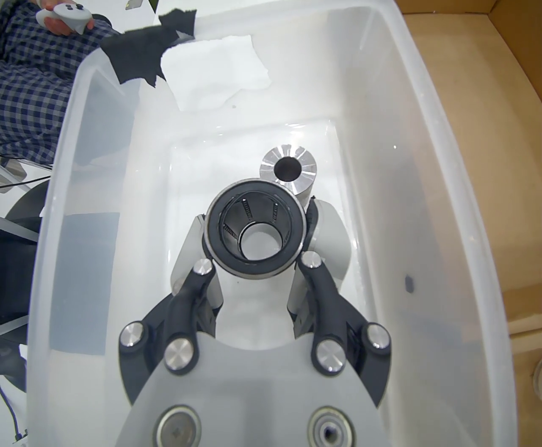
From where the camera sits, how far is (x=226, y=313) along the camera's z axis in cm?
16.8

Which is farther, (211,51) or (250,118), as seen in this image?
(250,118)

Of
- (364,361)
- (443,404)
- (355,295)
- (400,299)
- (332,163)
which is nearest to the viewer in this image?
(364,361)

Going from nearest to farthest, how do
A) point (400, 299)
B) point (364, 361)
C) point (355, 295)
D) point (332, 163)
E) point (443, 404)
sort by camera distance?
point (364, 361)
point (443, 404)
point (400, 299)
point (355, 295)
point (332, 163)

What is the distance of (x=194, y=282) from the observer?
0.270 feet

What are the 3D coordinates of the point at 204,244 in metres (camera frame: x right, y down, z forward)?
(-0.028, 0.015, 0.101)

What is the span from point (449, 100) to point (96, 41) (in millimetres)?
643

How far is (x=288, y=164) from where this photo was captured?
138 mm

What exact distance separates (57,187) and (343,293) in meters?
0.20

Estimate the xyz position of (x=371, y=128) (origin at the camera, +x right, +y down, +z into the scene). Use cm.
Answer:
(7.5, -5.9, 13.2)

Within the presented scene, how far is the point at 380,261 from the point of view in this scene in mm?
140

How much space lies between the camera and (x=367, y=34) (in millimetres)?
115

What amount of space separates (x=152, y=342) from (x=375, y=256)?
14.6cm

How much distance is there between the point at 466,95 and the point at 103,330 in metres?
0.36

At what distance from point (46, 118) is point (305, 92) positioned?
1.658 feet

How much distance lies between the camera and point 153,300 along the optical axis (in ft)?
0.58

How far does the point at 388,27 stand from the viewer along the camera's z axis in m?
0.10

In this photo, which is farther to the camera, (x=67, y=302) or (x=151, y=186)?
(x=151, y=186)

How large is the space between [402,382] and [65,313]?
0.659 ft

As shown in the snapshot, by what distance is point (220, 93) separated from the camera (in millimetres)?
161

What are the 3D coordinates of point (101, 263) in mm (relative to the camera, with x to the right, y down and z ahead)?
(-99, 30, 126)

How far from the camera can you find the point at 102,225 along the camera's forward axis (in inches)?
5.08
